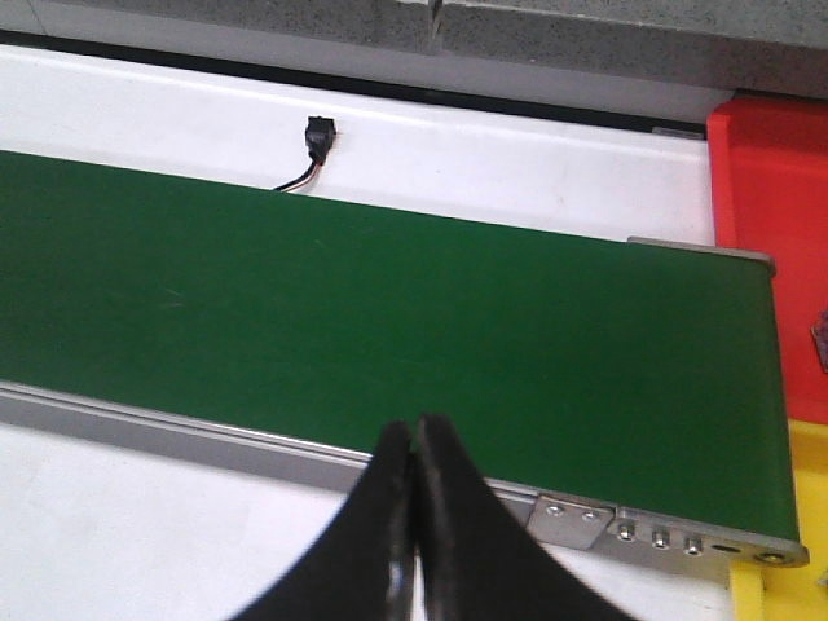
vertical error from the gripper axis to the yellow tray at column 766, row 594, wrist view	18.0 centimetres down.
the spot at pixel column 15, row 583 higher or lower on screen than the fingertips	Lower.
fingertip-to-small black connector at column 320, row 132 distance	41.7 centimetres.
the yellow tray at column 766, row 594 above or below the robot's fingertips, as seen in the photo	Below.
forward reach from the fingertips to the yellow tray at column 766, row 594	14.9 centimetres.
